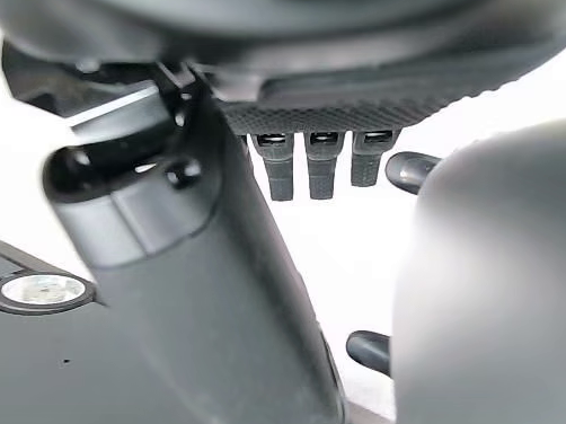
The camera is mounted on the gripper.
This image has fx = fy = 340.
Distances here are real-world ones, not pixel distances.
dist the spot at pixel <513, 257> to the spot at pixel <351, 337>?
Best guess: 55.4 cm.

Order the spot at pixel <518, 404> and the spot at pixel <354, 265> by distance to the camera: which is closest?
The spot at pixel <518, 404> is nearer the lens.

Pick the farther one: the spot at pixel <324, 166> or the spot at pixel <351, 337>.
The spot at pixel <351, 337> is more distant.

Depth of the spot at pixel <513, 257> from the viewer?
8.9 cm.

